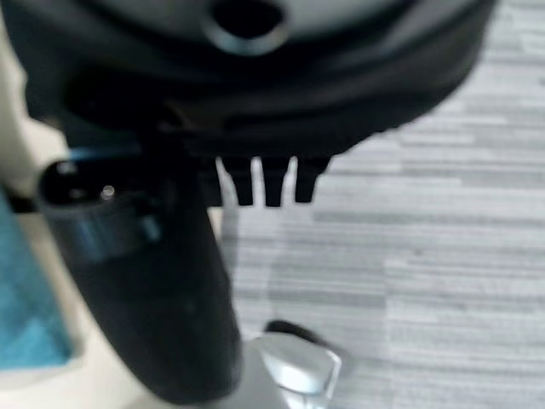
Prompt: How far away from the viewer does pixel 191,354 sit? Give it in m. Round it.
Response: About 0.09 metres.

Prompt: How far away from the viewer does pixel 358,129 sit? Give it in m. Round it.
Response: About 0.07 metres.

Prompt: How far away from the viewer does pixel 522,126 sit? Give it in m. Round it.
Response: About 0.67 metres.

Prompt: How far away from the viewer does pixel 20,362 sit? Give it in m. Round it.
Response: About 0.21 metres.

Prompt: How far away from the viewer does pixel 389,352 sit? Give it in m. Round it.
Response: About 0.54 metres.

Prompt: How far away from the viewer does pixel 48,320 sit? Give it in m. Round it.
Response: About 0.24 metres.

